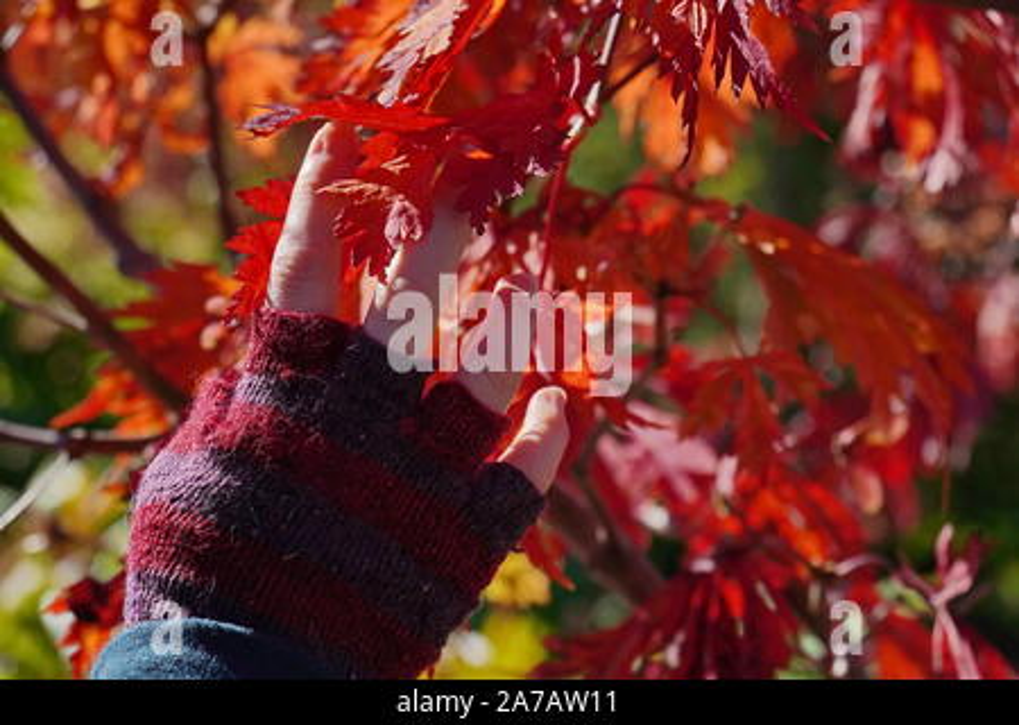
Input: the fingerless glove at pixel <329, 501> how wide
In cm, please. A rough figure will do. Number only.
Output: 10
Input: Depth of the fingerless glove at pixel <329, 501> from the viewer? In cm, please. A rough figure will do. Number only.
Output: 51
